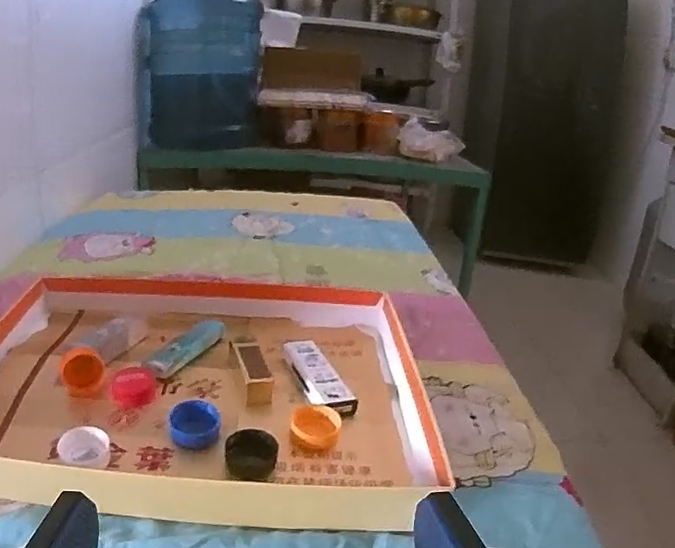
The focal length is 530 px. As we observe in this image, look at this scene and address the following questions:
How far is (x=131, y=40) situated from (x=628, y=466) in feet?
4.85

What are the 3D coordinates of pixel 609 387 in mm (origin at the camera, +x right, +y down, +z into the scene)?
(820, 301, 1415)

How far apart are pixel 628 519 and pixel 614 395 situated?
1.687 feet

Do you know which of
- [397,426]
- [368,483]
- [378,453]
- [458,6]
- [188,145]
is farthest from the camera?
[458,6]

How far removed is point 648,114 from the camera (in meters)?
1.98

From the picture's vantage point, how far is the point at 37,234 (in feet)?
2.01

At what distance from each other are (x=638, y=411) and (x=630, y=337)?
25.9 cm

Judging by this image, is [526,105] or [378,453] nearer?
[378,453]

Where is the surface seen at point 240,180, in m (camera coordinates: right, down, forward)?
(-0.334, -0.333, 1.834)

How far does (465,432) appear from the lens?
33.4 centimetres

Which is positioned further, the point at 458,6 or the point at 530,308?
the point at 458,6

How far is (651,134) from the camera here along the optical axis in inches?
77.76

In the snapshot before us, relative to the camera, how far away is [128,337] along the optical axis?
366 mm

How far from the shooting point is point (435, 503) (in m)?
0.10

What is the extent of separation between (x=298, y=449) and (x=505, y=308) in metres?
1.66

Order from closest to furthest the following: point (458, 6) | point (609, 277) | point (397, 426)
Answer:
point (397, 426) → point (458, 6) → point (609, 277)

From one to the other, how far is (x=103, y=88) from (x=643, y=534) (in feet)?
4.51

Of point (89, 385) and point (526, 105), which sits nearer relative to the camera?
point (89, 385)

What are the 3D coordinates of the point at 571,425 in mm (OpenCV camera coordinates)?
(613, 360, 1233)

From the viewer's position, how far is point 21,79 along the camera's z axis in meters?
0.54

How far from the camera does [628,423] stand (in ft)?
4.13

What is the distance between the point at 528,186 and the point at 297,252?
179.6cm

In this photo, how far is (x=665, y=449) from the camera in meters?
1.16
